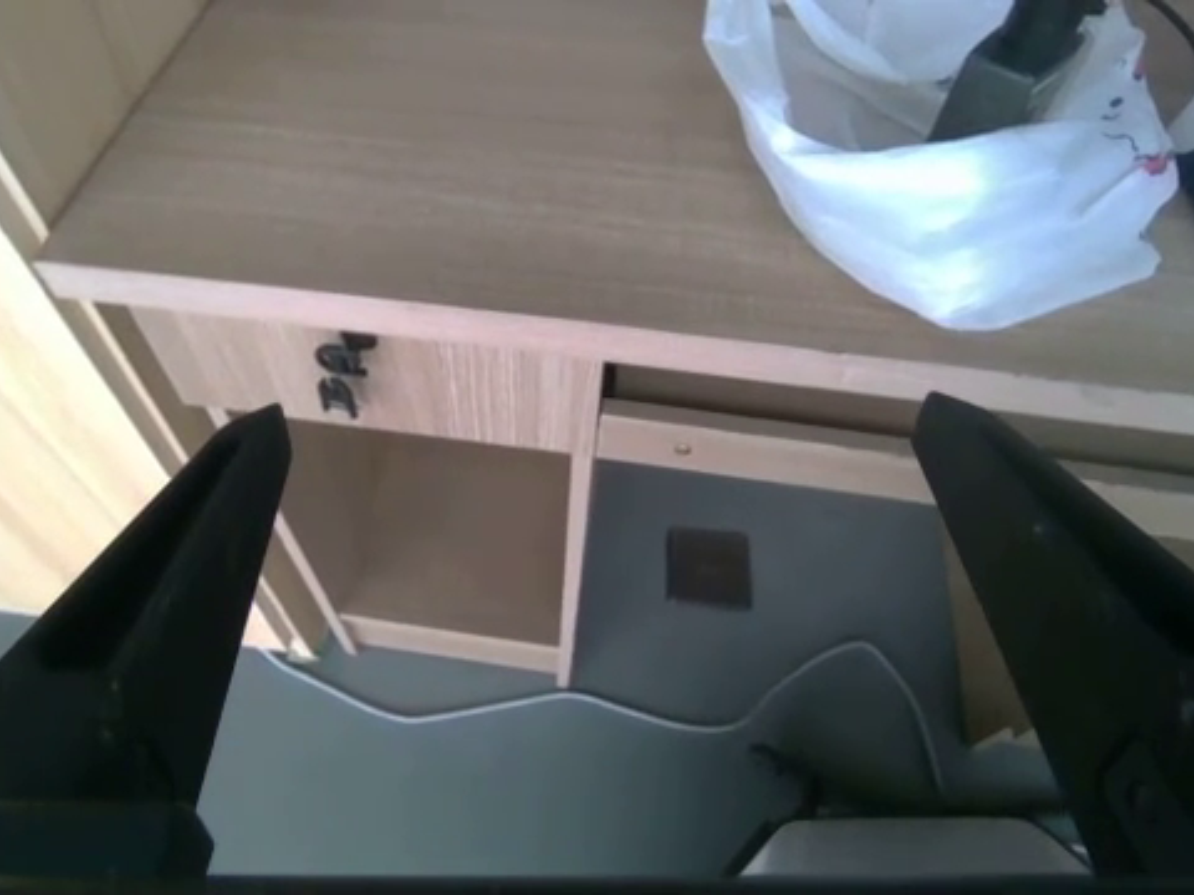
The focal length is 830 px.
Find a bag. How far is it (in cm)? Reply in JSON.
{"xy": [983, 227], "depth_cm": 36.6}
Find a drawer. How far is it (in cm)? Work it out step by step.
Location: (468, 394)
Edge pixels: (155, 353), (594, 408)
Size in pixels = √((594 - 155)² + (408 - 353)²) = 442 px
Real size ≈ 27.9 cm
Distance from the camera = focal length · real size / size in pixels = 830 · 27.9 / 442 = 52.4 cm
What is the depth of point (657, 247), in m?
0.448
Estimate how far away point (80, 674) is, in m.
0.082
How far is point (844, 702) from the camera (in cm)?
100.8
